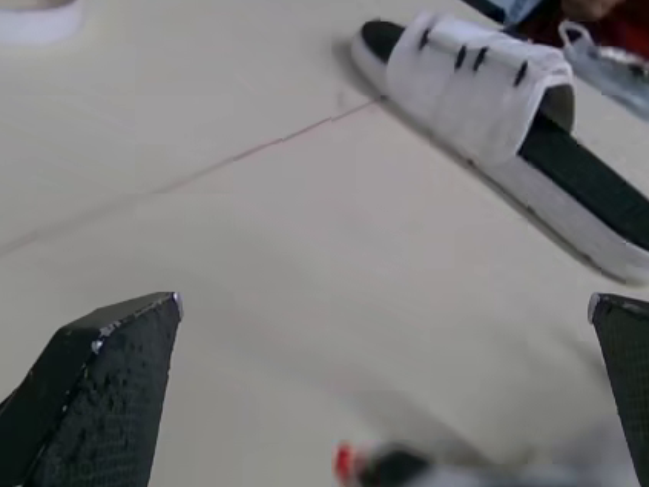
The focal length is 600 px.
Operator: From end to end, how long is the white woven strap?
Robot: 13.2 centimeters
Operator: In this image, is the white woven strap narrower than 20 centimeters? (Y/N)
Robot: Y
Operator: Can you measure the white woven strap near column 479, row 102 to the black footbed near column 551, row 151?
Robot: 5.6 centimeters
